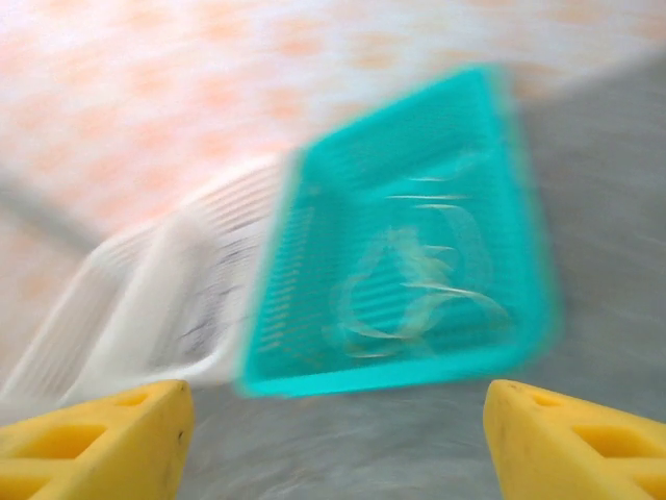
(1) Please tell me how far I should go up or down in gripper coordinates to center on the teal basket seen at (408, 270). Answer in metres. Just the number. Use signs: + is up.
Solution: -0.151
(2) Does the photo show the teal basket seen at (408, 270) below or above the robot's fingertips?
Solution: above
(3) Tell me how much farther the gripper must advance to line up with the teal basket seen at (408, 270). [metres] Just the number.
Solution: 0.331
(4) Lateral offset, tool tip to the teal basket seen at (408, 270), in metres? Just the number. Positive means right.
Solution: 0.079
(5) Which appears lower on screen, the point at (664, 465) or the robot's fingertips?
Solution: the point at (664, 465)
